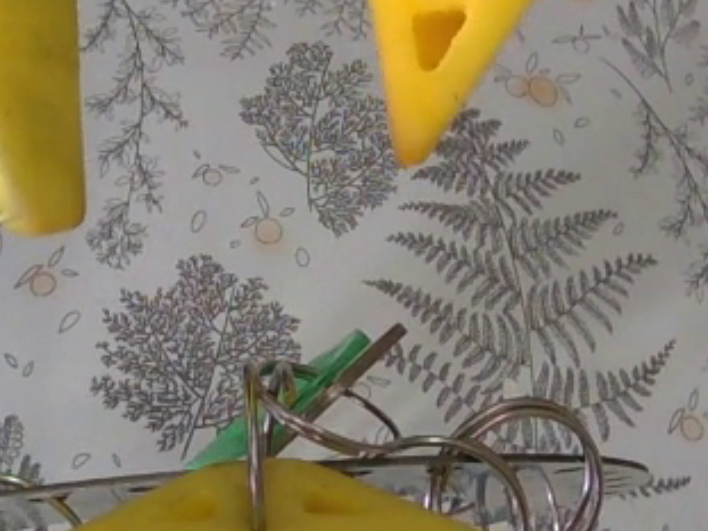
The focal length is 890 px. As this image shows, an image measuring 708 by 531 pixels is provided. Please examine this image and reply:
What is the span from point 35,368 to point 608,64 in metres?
0.238

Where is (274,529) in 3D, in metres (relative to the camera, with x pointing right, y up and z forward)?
(-0.007, -0.022, 0.077)

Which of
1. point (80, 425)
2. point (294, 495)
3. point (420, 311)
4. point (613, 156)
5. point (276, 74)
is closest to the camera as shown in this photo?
point (294, 495)

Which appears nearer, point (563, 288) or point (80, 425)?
point (80, 425)

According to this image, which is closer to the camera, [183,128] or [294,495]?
[294,495]

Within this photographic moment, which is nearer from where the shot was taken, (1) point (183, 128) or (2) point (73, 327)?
(2) point (73, 327)

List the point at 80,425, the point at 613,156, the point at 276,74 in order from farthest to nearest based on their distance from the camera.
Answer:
the point at 613,156 → the point at 276,74 → the point at 80,425

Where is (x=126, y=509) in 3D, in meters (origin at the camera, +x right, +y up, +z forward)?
(-0.021, -0.022, 0.081)

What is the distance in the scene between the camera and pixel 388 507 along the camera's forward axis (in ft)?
0.271

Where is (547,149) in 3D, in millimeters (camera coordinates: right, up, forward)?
(68, 42, 325)

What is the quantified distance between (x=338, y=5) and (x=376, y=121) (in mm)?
52

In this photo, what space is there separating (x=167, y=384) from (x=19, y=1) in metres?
0.176

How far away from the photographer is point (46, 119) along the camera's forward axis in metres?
0.097

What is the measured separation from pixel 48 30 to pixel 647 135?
0.278m

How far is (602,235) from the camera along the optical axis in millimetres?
316

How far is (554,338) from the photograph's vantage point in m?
0.295

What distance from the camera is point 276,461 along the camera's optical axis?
0.092 metres

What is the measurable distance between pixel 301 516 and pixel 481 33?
4.6 centimetres

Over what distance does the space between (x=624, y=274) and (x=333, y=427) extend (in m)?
0.115

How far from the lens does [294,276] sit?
0.281 m

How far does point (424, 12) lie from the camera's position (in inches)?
3.17

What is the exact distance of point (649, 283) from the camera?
0.313 meters

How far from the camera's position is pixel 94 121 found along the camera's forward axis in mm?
285
